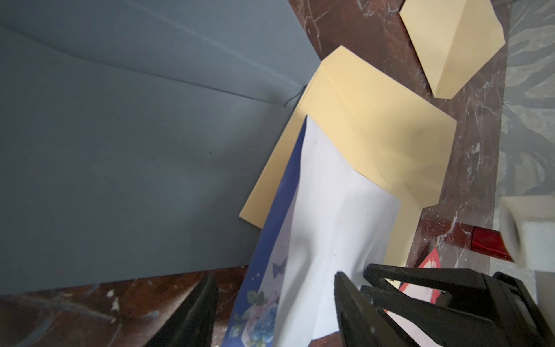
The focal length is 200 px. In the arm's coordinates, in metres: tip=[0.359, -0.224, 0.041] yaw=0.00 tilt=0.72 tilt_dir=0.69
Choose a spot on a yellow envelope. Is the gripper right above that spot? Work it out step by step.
Yellow envelope: pixel (388, 130)
Spot straight below the gripper: (251, 259)
Offset right in the picture ≈ 0.131 m
Offset up in the picture ≈ 0.083 m
Picture right, in the arm's axes = (cos(yaw), sin(yaw)) = (cos(0.00), sin(0.00)) = (1.000, 0.000)
Picture up, in the arm's axes = (-sin(yaw), cos(yaw)) = (0.000, 1.000)
Move = offset right × picture right + offset up × picture up = 0.131 × (1.000, 0.000) + 0.083 × (0.000, 1.000) = (0.131, 0.083) m
Target = tip + move = (0.359, -0.224) + (0.131, 0.083) = (0.490, -0.141) m
Length of the move = √(0.131² + 0.083²) = 0.155 m
Lined up (within 0.02 m)? 0.155 ≥ 0.02, so no
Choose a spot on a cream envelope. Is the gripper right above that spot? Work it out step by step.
Cream envelope: pixel (455, 29)
Spot straight below the gripper: (251, 259)
Offset right in the picture ≈ 0.299 m
Offset up in the picture ≈ 0.225 m
Picture right, in the arm's axes = (cos(yaw), sin(yaw)) = (cos(0.00), sin(0.00)) = (1.000, 0.000)
Picture up, in the arm's axes = (-sin(yaw), cos(yaw)) = (0.000, 1.000)
Move = offset right × picture right + offset up × picture up = 0.299 × (1.000, 0.000) + 0.225 × (0.000, 1.000) = (0.299, 0.225) m
Target = tip + move = (0.359, -0.224) + (0.299, 0.225) = (0.658, 0.001) m
Length of the move = √(0.299² + 0.225²) = 0.374 m
Lined up (within 0.02 m)? 0.374 ≥ 0.02, so no
